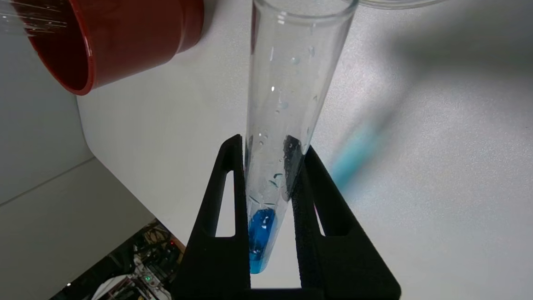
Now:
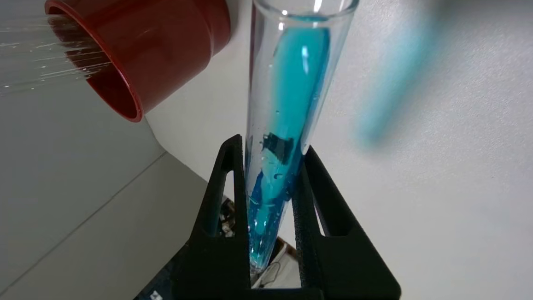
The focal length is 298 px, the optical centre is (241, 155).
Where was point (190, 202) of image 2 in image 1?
[106, 220]
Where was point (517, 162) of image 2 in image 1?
[440, 194]
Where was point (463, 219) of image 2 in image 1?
[387, 248]
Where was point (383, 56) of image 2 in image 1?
[344, 82]
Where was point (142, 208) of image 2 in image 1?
[48, 216]
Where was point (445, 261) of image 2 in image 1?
hidden
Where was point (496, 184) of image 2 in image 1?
[421, 214]
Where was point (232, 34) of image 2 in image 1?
[203, 37]
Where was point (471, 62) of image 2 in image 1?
[418, 97]
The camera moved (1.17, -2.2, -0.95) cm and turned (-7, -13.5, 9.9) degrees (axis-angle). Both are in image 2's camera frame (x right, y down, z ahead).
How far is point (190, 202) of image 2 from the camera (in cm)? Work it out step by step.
Same point in image 1: (106, 220)
Lens distortion: small
Without the rotation = (106, 220) rotated by (7, 13.5, -9.9) degrees = (194, 194)
Parallax in y = 194 - 202 = -8 px, too small to triangulate
Depth by eye: about 76.6 cm
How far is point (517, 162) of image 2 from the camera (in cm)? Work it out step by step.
Same point in image 1: (440, 194)
Lens distortion: small
Without the rotation = (440, 194) rotated by (7, 13.5, -9.9) degrees = (564, 113)
Parallax in y = 113 - 162 = -49 px
Pixels from centre = 113 - 155 = -42 px
Depth = (focal length * move down - pixels from centre * move ahead) / parallax = (298 * (-2.2) - (-42) * (-0.95)) / (-49) = (-655.6 - 39.9) / (-49) = -695.5 / (-49) = 14.2 cm
